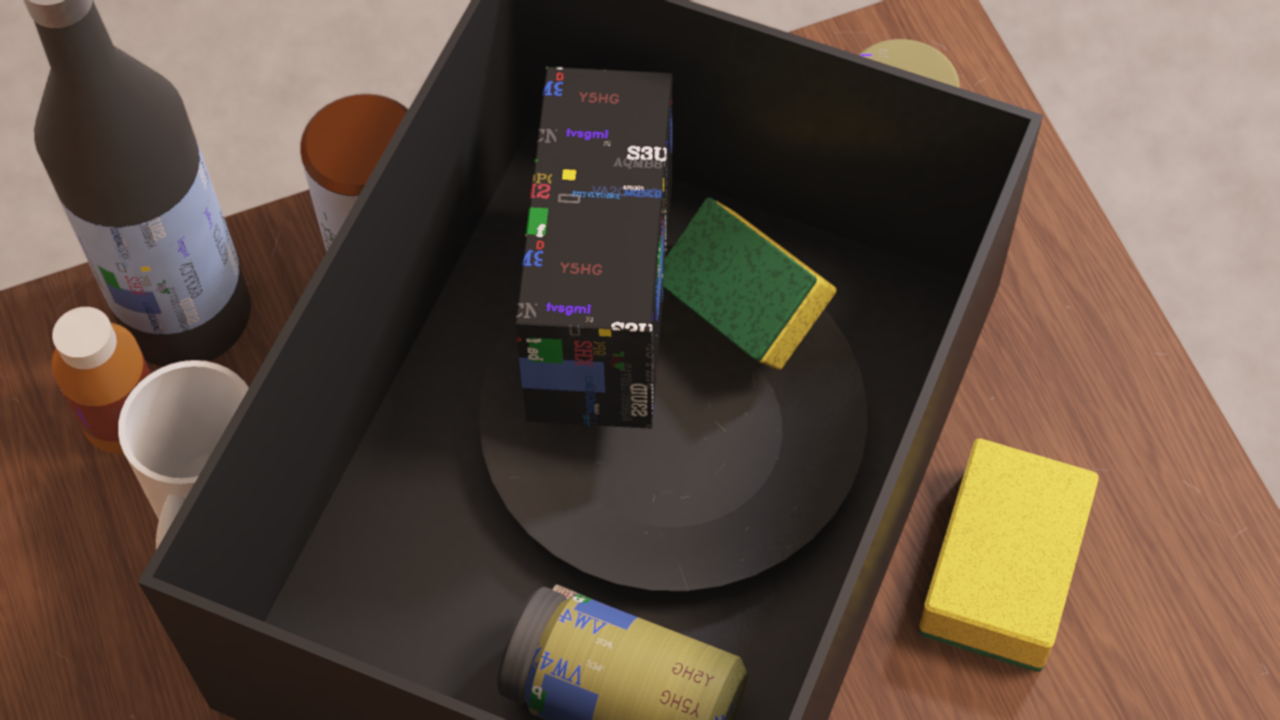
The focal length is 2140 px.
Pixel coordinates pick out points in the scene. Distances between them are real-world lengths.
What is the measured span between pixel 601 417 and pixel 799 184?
0.192 m

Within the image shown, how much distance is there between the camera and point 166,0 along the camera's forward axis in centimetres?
251.7

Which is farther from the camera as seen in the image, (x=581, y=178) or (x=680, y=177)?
(x=680, y=177)

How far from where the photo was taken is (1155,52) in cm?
245.7

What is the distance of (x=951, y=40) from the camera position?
4.319ft

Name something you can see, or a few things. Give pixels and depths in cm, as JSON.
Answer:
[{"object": "sponge", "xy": [1008, 555], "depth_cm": 110.9}, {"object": "jar", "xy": [613, 666], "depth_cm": 105.4}]

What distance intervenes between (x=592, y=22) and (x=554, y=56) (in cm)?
5.0

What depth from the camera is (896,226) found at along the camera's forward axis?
1214 mm

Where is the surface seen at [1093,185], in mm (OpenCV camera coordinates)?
(503, -194, 2372)

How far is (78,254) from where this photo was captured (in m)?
2.350

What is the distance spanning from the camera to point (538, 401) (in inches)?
44.11

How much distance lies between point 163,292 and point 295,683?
0.820 ft

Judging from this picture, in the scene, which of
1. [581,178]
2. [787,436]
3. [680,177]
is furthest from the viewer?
[680,177]

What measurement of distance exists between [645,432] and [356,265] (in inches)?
7.79

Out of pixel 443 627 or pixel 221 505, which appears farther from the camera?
pixel 443 627

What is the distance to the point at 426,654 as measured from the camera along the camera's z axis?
3.695 ft

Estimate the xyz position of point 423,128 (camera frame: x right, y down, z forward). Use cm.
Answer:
(-11.2, -12.0, 110.8)

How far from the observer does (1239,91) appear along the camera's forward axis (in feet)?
7.970
